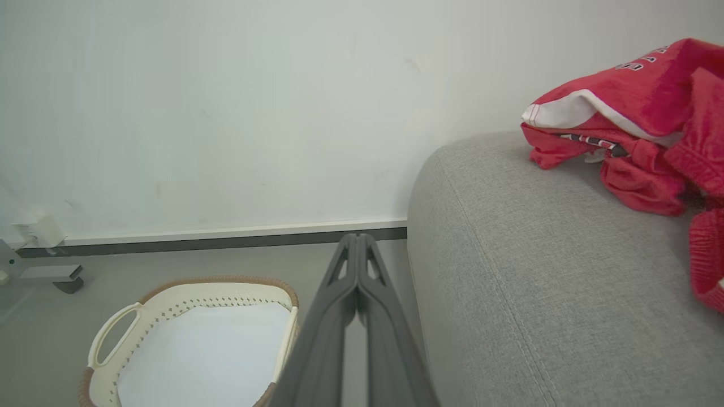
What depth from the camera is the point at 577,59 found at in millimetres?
489

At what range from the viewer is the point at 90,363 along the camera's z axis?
0.38 m

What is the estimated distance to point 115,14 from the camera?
462 mm

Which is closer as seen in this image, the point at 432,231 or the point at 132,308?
the point at 432,231

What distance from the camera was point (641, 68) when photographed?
0.23 metres

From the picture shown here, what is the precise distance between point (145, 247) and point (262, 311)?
53.6 centimetres

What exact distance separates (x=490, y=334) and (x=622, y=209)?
17.0 cm

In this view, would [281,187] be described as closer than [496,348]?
No

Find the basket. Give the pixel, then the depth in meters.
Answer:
(170, 297), 0.513 meters

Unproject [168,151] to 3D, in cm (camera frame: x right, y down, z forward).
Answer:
(-43.7, -17.0, 62.1)

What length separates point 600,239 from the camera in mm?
225

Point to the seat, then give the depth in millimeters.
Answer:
(537, 271), 227 millimeters

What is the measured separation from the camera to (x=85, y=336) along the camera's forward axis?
602 millimetres

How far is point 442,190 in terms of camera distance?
14.93 inches

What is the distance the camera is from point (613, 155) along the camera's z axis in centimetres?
24.8

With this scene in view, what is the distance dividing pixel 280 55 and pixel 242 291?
442 millimetres

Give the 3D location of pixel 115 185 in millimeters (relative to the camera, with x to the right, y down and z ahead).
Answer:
(-618, -102, 678)

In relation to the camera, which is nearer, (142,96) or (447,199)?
(447,199)

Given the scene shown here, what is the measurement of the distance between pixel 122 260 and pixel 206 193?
1.255 ft
